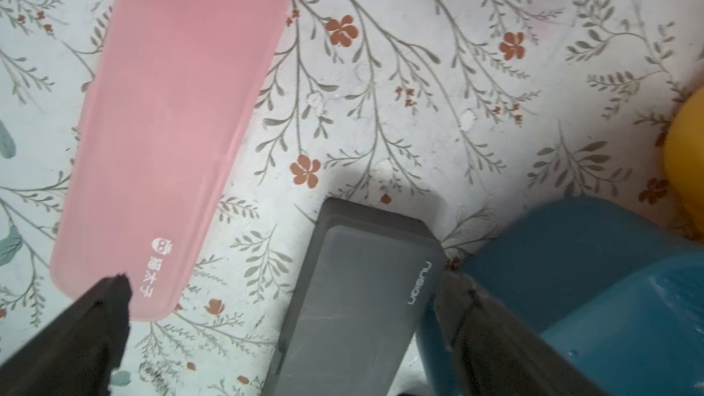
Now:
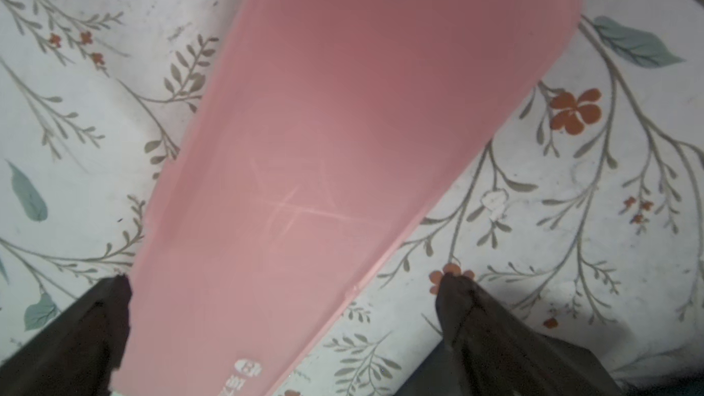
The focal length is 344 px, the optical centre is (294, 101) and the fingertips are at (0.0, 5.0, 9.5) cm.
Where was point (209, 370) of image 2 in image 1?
[133, 252]
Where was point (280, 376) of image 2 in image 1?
[189, 255]
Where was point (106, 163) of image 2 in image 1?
[56, 103]
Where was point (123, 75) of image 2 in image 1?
[65, 37]
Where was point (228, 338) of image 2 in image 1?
[144, 220]
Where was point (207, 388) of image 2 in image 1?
[135, 273]
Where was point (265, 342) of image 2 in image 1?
[171, 219]
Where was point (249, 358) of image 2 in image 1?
[161, 237]
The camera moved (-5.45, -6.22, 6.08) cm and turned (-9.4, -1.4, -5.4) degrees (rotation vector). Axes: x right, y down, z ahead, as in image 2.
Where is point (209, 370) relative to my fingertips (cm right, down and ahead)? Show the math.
Same point in image 1: (133, 252)
Lens distortion: small
With the camera's turn undone = (133, 252) rotated by (9.4, 1.4, 5.4) degrees = (141, 173)
Disparity in y = 173 - 370 = -197 px
Pixels from centre = 173 - 101 = 72 px
Depth = (focal length * move down - pixels from centre * move ahead) / disparity = (344 * (-6.22) - 72 * 6.08) / (-197) = (-2139.68 - 437.76) / (-197) = -2577.44 / (-197) = 13.1 cm
Right of the camera ~ -3.2 cm
Down from the camera ~ 9.6 cm
Offset = (right, down, depth) - fingertips = (-3.2, 9.6, 13.1) - (0.0, 5.0, 9.5) = (-3.2, 4.6, 3.6) cm
Between the fingers? no
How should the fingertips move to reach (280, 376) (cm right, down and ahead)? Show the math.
Same point in image 1: (189, 255)
Lens distortion: small
With the camera's turn undone = (189, 255) rotated by (9.4, 1.4, 5.4) degrees = (193, 181)
Disparity in y = 181 - 376 = -195 px
Pixels from centre = 181 - 101 = 80 px
Depth = (focal length * move down - pixels from centre * move ahead) / disparity = (344 * (-6.22) - 80 * 6.08) / (-195) = (-2139.68 - 486.4) / (-195) = -2626.08 / (-195) = 13.5 cm
Right of the camera ~ -0.5 cm
Down from the camera ~ 10.2 cm
Offset = (right, down, depth) - fingertips = (-0.5, 10.2, 13.5) - (0.0, 5.0, 9.5) = (-0.5, 5.2, 4.0) cm
Between the fingers? no
